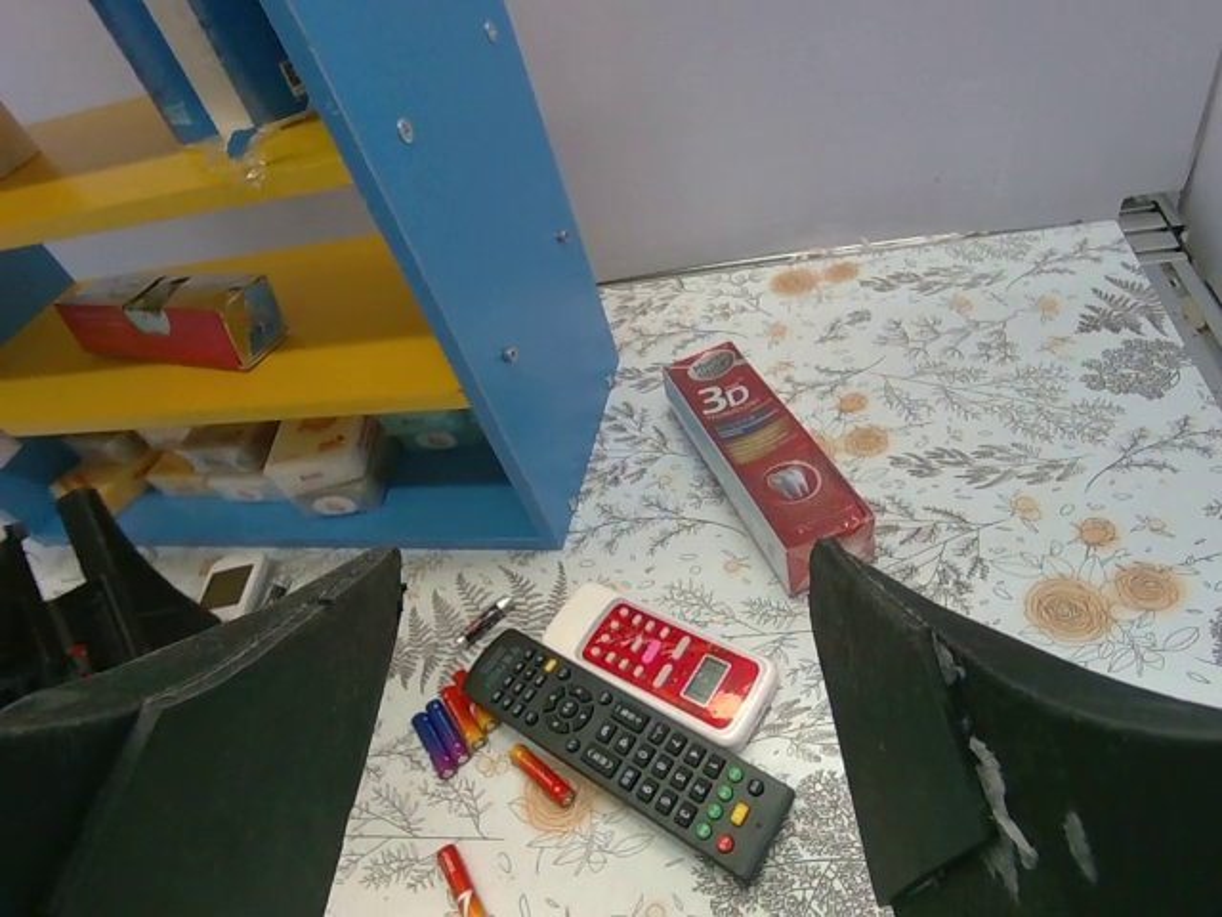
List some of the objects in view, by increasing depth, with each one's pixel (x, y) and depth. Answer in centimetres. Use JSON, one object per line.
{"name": "blue box", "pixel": [212, 69], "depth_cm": 34.8}
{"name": "black remote control", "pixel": [720, 805], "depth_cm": 34.9}
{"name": "orange battery", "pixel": [562, 793], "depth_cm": 38.0}
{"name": "red and white remote", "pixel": [722, 692], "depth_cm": 38.7}
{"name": "blue and yellow shelf", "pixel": [476, 289], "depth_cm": 39.7}
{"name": "purple battery", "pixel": [453, 742], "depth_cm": 41.3}
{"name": "purple battery", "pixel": [430, 740], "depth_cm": 42.0}
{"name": "red toothpaste box", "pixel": [789, 495], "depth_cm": 43.0}
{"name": "orange battery", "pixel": [457, 703], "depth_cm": 43.1}
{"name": "red cardboard box", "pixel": [222, 321], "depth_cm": 46.3}
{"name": "small beige box", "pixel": [308, 455], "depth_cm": 53.5}
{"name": "small beige box", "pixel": [233, 447], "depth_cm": 56.8}
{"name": "small beige box", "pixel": [230, 486], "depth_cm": 59.3}
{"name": "small beige box", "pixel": [170, 474], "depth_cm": 61.8}
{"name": "small beige box", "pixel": [167, 438], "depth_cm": 62.5}
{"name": "small beige box", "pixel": [102, 446], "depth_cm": 63.0}

